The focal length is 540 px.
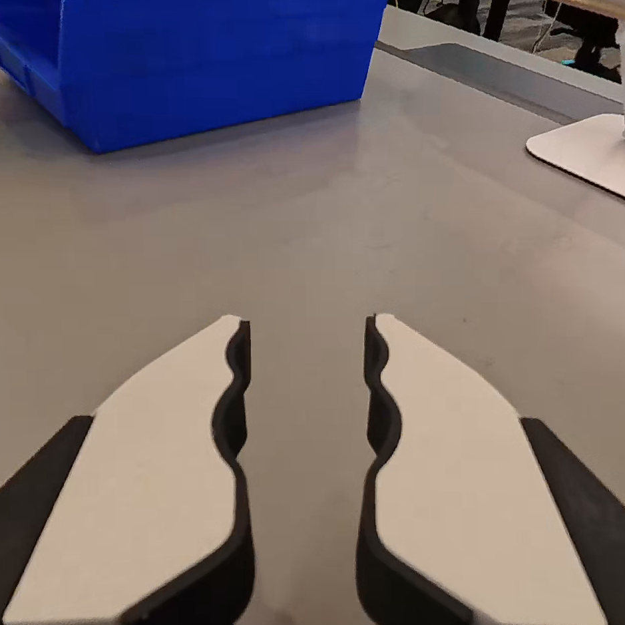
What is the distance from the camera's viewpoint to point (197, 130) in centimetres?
44.4

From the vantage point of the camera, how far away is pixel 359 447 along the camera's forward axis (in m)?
0.22

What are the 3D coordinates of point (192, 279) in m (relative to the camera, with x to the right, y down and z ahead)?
(-0.067, -0.016, 0.301)

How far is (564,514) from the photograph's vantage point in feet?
0.24

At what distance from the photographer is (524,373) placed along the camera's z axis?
26.3cm

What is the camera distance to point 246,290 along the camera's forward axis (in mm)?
297

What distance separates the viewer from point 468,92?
0.58m

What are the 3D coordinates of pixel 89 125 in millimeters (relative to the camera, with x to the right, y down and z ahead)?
(-155, -127, 385)

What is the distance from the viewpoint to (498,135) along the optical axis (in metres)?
0.50

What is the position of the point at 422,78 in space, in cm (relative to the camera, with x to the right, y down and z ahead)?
(12.0, -25.0, 61.0)

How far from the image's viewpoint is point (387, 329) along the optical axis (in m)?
0.12

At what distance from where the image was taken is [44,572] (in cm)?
6.4
